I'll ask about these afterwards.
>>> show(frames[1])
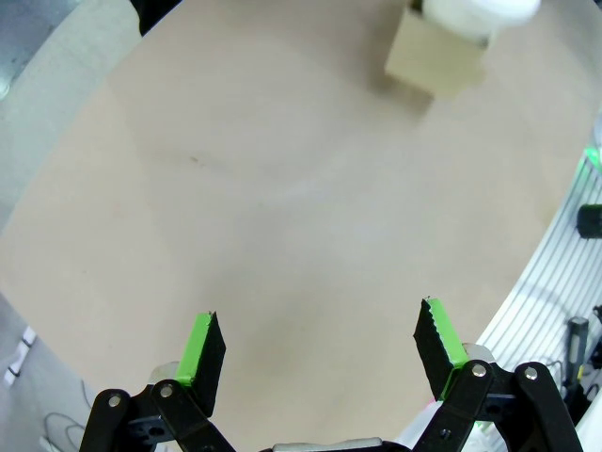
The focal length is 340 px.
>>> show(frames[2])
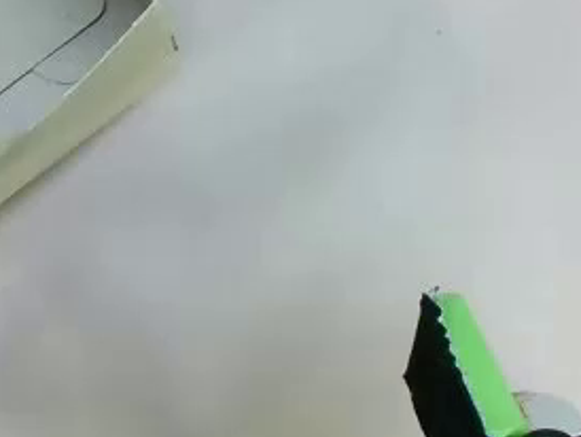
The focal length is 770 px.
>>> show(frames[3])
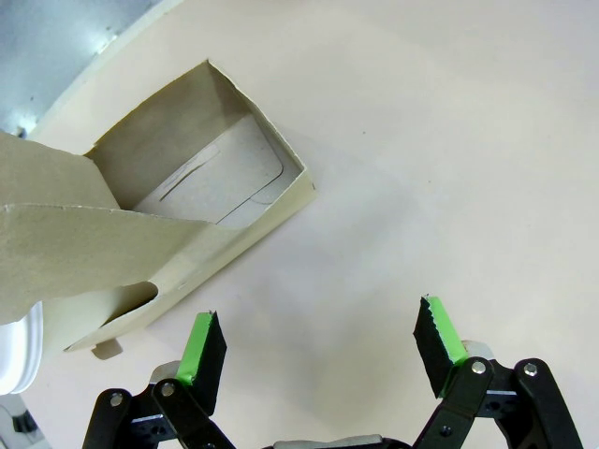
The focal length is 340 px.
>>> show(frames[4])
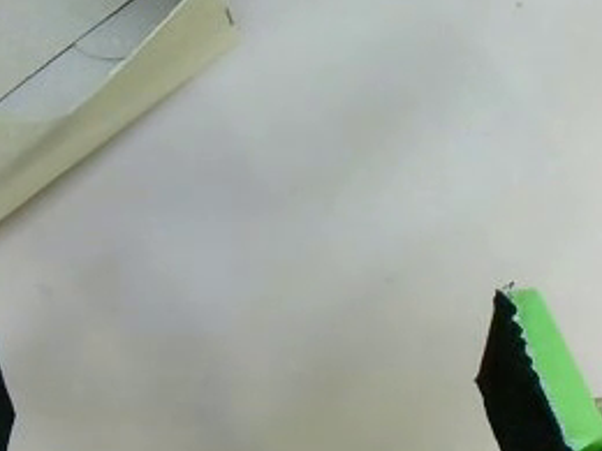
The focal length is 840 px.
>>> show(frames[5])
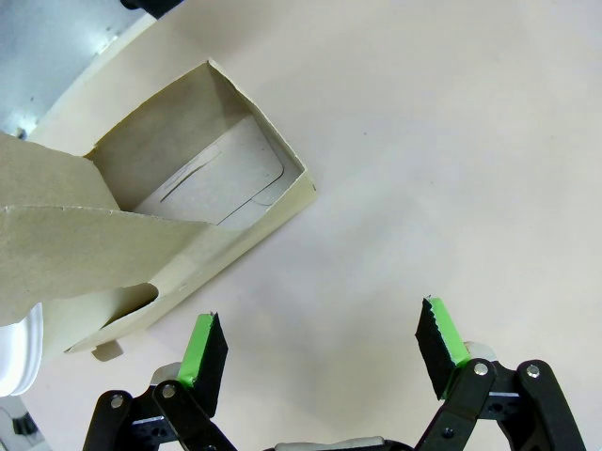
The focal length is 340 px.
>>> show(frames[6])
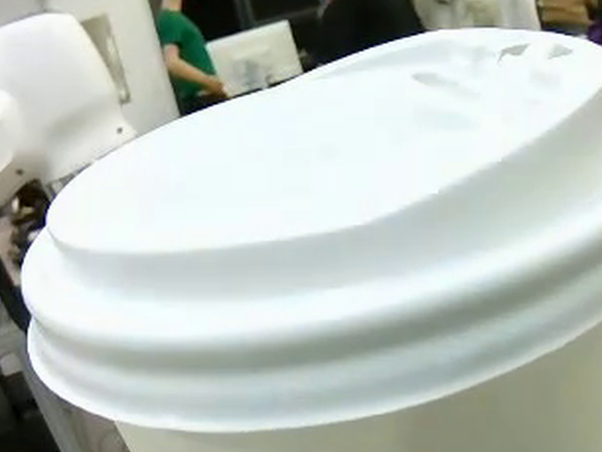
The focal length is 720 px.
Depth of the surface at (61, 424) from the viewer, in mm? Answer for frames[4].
Around 242 millimetres.
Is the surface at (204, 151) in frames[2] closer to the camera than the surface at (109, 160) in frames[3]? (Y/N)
N.
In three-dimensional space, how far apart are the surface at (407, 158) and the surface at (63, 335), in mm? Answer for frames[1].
Around 499 millimetres.
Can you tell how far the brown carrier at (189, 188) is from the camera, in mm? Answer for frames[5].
Around 254 millimetres.
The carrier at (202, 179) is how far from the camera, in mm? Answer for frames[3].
Around 252 millimetres.
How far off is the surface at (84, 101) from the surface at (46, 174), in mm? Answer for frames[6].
Around 63 millimetres.
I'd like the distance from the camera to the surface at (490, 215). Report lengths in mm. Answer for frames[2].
Around 241 millimetres.
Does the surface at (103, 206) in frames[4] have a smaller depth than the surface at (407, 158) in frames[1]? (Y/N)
Y.
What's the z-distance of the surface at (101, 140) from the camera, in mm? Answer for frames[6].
Around 535 millimetres.
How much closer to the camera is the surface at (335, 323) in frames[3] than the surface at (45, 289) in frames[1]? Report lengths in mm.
124 millimetres.
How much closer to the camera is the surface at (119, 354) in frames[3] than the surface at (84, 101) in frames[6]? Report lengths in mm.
267 millimetres.
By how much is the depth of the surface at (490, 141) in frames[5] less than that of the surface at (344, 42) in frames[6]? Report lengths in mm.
2763 millimetres.
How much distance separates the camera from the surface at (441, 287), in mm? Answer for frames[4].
Around 238 millimetres.
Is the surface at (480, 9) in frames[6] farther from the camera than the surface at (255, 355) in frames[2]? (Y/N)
Y.
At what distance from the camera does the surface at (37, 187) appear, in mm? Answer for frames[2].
Around 234 millimetres.
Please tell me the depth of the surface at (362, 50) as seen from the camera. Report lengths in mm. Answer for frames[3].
Around 241 millimetres.
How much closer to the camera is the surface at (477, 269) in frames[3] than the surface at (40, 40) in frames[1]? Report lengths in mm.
886 millimetres.
